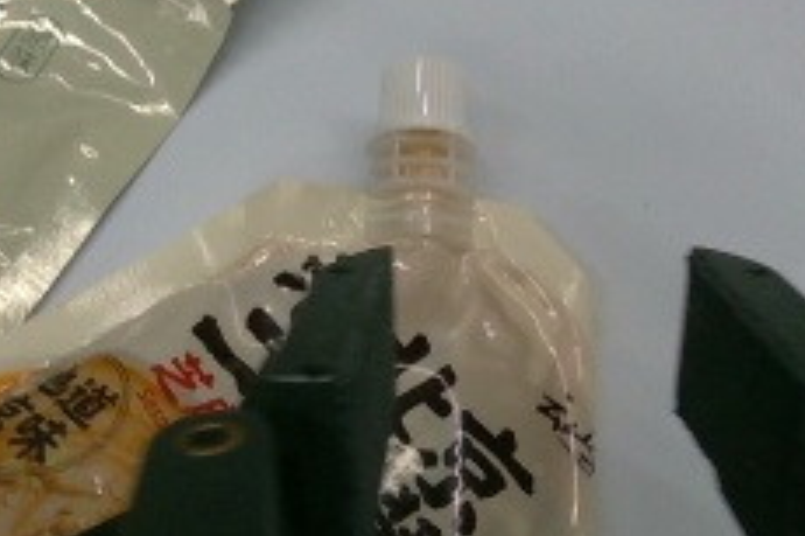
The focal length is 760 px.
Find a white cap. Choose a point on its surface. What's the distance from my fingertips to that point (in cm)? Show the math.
Where the fingertips would meet: at (534, 303), depth ≈ 11.2 cm
White cap: at (421, 78), depth ≈ 17.5 cm
Forward = object depth − fingertip depth = 17.5 − 11.2 = 6.3 cm
Right of the fingertips ≈ -2.1 cm
Down from the fingertips ≈ -4.8 cm
Straight-line distance = √(forward² + right² + down²) = √(6.3² + (-2.1)² + (-4.8)²) = 8.2 cm
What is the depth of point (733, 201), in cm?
17.4
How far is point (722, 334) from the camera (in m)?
0.086
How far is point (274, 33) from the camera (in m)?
0.179
